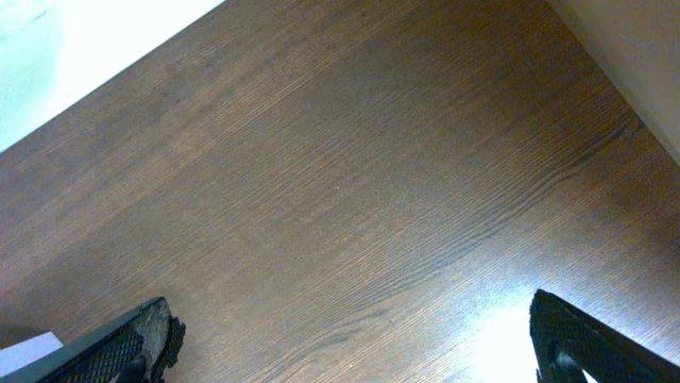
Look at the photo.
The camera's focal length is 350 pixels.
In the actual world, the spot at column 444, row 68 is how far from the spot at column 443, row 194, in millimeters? Roughly 151 millimeters.
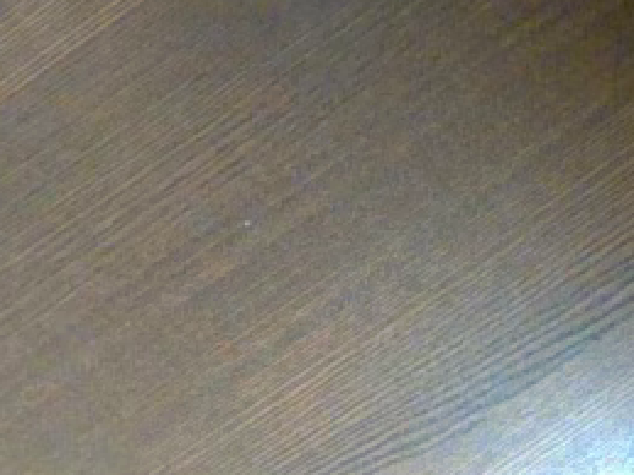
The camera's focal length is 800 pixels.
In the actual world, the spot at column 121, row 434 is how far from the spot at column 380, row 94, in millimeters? Roughly 216 millimeters.
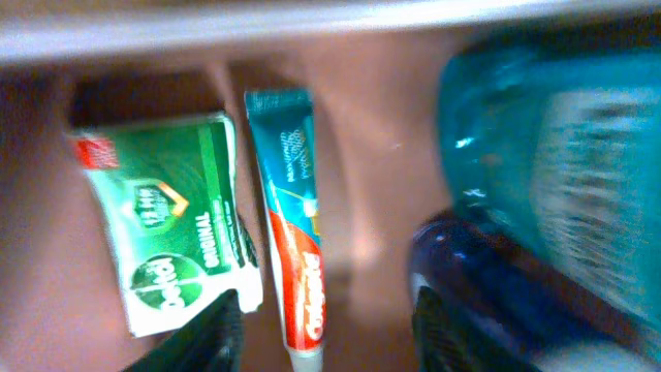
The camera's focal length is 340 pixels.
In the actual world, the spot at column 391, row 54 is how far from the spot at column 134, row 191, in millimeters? Roughly 119 millimeters.
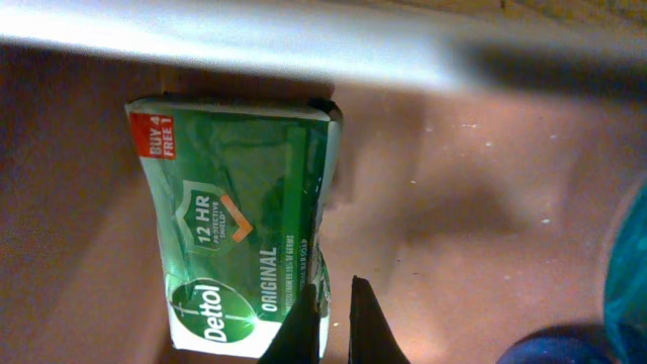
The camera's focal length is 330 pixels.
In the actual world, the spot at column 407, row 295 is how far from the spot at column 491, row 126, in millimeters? Roughly 67 millimeters.
